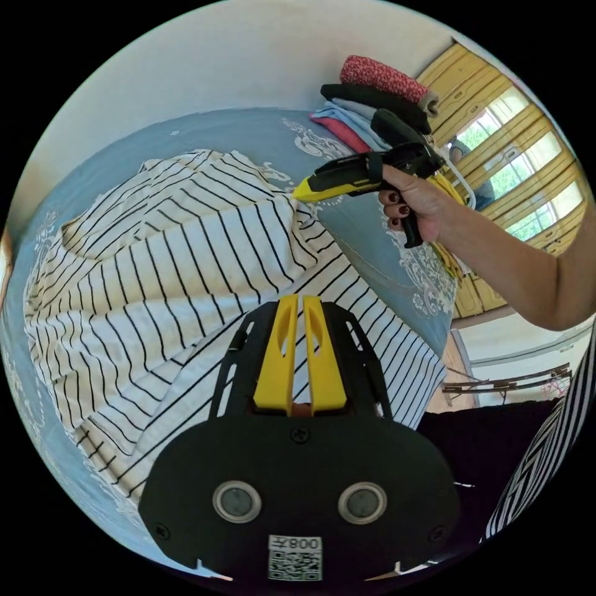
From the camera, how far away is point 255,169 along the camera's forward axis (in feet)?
0.91

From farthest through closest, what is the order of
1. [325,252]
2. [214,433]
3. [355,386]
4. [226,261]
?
[325,252], [226,261], [355,386], [214,433]

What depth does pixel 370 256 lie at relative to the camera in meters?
0.34

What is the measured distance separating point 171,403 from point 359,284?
32.1 cm

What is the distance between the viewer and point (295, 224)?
10.57 inches

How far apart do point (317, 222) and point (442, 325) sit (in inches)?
16.81

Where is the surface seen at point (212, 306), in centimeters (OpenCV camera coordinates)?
(-10.3, 0.5, 19.0)

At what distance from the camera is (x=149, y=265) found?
16.7cm

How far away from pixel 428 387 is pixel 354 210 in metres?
0.43

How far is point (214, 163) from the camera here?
0.24 meters

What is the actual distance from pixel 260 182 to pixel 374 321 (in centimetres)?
32.0

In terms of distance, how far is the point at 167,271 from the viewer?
17.6 centimetres

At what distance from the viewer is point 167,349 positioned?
0.16 metres

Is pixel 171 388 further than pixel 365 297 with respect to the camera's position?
No

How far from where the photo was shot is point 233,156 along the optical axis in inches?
10.43

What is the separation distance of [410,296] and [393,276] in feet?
0.21

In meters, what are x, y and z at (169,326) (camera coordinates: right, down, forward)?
(-0.148, 0.027, 0.163)

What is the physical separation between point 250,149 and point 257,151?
19 mm

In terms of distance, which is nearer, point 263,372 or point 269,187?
point 263,372

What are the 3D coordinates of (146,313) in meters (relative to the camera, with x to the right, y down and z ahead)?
(-0.177, 0.012, 0.153)

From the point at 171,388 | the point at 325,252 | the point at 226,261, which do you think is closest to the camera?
the point at 171,388

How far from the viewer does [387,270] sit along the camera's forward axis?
34.4cm

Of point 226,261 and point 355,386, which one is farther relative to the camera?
point 226,261
